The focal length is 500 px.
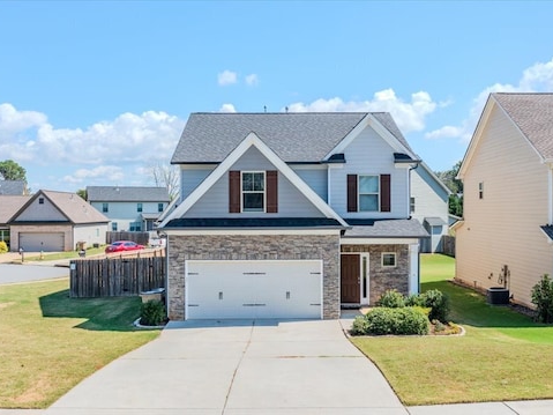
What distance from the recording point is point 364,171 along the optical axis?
1984 centimetres

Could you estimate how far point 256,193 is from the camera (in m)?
17.9

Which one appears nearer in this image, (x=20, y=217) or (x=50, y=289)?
(x=50, y=289)

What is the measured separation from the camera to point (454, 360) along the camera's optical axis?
10791mm

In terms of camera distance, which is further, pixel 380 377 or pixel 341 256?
pixel 341 256

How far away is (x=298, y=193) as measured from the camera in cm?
1770

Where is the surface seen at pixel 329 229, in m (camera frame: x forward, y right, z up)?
(16.66, 1.77, -0.73)

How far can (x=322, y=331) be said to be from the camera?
49.2 feet

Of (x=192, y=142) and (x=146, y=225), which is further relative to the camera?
(x=146, y=225)

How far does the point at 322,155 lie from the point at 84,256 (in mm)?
26035

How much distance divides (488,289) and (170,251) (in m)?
13.4

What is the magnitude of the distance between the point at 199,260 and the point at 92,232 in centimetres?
3792

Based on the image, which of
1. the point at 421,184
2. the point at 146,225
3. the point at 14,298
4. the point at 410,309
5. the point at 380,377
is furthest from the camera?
the point at 146,225

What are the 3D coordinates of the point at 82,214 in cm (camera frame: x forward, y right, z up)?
(4983, -1931, -69)

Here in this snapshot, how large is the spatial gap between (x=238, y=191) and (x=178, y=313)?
15.4ft

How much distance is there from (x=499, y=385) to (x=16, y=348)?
11212 mm

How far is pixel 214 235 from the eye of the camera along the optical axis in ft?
55.0

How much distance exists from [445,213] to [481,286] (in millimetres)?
18338

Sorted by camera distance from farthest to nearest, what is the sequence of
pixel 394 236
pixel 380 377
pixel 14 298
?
pixel 14 298, pixel 394 236, pixel 380 377

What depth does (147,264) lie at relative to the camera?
74.8ft

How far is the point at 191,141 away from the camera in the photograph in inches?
829

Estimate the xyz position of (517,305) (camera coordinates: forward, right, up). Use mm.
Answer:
(19867, 9625, -3914)

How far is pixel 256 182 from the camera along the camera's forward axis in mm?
17926
